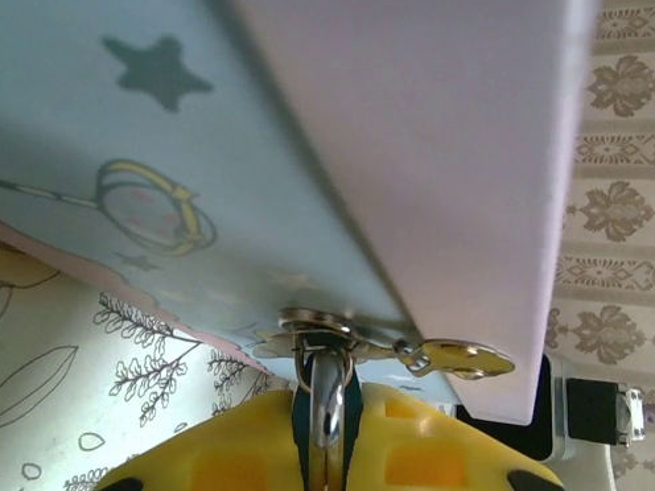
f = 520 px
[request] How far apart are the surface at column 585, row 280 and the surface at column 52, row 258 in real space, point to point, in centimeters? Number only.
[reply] 62.0
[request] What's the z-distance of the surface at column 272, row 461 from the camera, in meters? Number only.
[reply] 0.068
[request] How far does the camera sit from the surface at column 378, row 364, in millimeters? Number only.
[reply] 103
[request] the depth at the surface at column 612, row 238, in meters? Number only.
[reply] 0.587
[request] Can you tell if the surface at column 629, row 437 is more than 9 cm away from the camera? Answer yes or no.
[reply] Yes
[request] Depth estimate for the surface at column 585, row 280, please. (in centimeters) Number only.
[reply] 59.8
